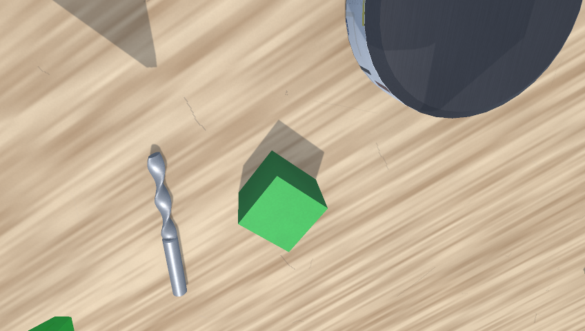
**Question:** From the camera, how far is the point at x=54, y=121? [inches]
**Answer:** Around 6.3 inches.

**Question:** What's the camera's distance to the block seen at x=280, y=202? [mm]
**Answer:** Around 158 millimeters.

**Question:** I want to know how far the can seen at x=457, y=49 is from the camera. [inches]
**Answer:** Around 5.3 inches.

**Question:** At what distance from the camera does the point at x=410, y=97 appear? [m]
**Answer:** Around 0.140 meters.

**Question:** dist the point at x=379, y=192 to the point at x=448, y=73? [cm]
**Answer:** Around 7.9 centimeters.

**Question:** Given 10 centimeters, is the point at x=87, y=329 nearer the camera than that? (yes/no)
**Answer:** No.

